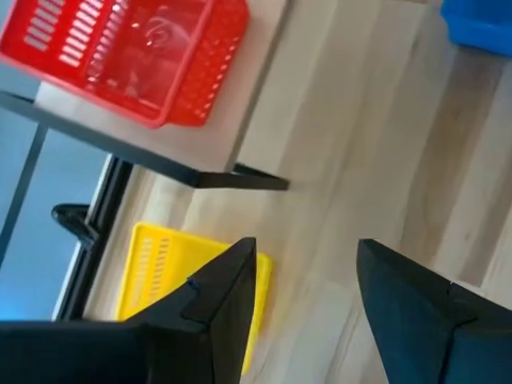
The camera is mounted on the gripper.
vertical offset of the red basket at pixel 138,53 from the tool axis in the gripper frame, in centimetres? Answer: 6.8 cm up
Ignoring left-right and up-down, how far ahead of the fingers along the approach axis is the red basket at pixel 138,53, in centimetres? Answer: 18.9 cm
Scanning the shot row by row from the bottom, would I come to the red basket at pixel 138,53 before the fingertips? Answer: No
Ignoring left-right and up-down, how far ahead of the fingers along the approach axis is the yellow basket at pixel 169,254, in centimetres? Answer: 26.0 cm
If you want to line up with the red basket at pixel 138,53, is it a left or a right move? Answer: Left
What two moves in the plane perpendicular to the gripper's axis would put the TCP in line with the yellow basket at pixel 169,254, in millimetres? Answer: 144 mm left, then 148 mm down
